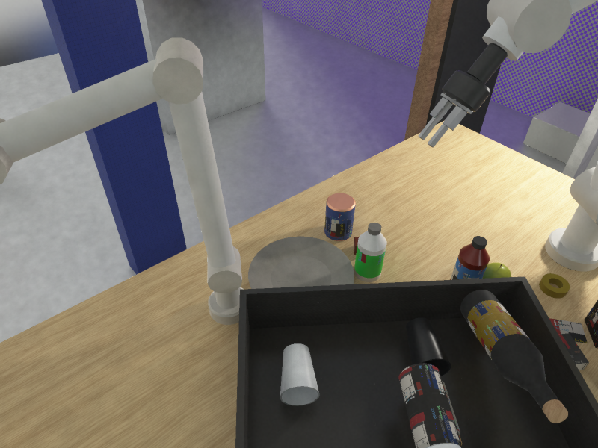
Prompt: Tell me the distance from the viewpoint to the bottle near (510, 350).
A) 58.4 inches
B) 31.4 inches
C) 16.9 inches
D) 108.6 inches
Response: B

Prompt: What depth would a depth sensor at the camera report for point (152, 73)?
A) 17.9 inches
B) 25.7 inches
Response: B

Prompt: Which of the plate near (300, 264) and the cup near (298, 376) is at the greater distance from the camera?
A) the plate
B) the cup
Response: A

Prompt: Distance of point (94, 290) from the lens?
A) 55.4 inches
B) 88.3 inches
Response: B

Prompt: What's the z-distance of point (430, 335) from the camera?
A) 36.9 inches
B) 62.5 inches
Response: A

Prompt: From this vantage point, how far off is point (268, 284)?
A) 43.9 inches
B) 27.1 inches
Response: A

